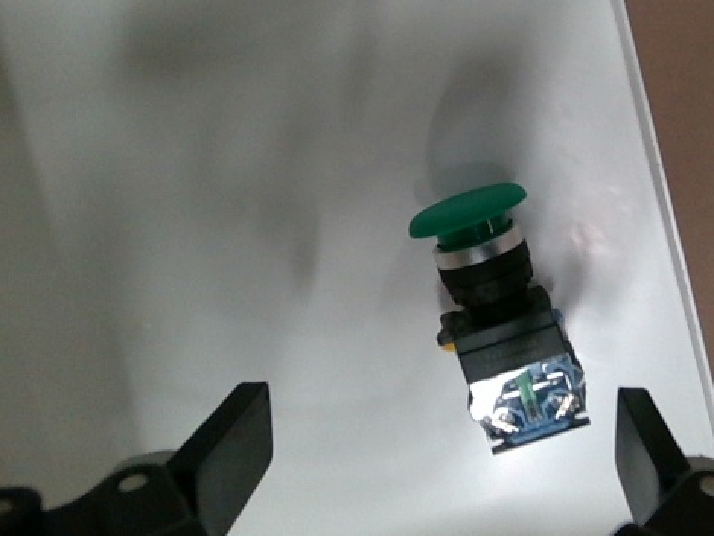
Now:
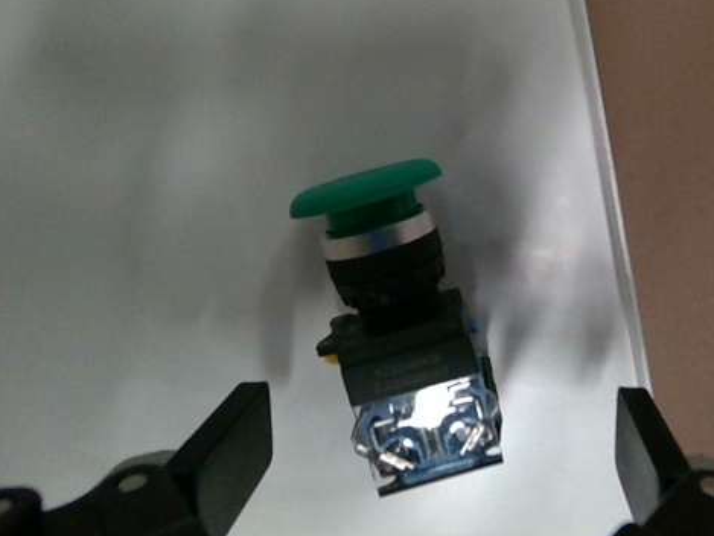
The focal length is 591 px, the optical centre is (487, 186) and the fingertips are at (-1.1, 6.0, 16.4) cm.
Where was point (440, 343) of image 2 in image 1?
[534, 331]
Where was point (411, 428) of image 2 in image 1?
[515, 399]
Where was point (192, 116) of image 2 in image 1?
[314, 157]
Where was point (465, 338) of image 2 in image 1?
[553, 327]
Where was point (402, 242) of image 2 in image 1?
[499, 253]
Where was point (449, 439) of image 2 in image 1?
[546, 407]
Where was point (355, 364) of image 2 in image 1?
[469, 351]
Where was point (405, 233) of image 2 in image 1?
[501, 246]
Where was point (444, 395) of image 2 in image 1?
[540, 372]
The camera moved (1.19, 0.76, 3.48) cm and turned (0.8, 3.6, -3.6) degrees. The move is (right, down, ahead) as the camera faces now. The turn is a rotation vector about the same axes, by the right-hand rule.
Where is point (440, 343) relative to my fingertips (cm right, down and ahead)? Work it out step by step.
Match in image 1: (534, 331)
Lens distortion: small
Without the rotation = (534, 331) rotated by (-0.8, -3.6, 3.6) degrees = (487, 341)
Shift in x = 487 − 440 = 47 px
Pixels from centre = 487 − 487 = 0 px
Depth = (focal length × move right − pixels from centre × move ahead) / shift = (591 × 1.19 − 0 × 3.48) / 47 = (703.29 − 0) / 47 = 703.29 / 47 = 15.0 cm
Right of the camera = (x − centre x) × depth / focal length = (440 − 487) × 15.0 / 591 = -1.2 cm
Down from the camera = (y − centre y) × depth / focal length = (343 − 186) × 15.0 / 591 = 4.0 cm
From the fingertips = (right, down, depth) − fingertips = (-1.2, 4.0, 15.0) − (-1.1, 6.0, 16.4) = (-0.1, -2.0, -1.4) cm
Between the fingers? no
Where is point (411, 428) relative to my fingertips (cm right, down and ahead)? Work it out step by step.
Match in image 1: (515, 399)
Lens distortion: small
Without the rotation = (515, 399) rotated by (-0.8, -3.6, 3.6) degrees = (464, 408)
Shift in x = 464 − 411 = 53 px
Pixels from centre = 464 − 487 = -23 px
Depth = (focal length × move right − pixels from centre × move ahead) / shift = (591 × 1.19 − (-23) × 3.48) / 53 = (703.29 − (-80.04)) / 53 = 783.33 / 53 = 14.8 cm
Right of the camera = (x − centre x) × depth / focal length = (411 − 487) × 14.8 / 591 = -1.9 cm
Down from the camera = (y − centre y) × depth / focal length = (428 − 186) × 14.8 / 591 = 6.1 cm
From the fingertips = (right, down, depth) − fingertips = (-1.9, 6.1, 14.8) − (-1.1, 6.0, 16.4) = (-0.8, 0.1, -1.6) cm
Between the fingers? yes
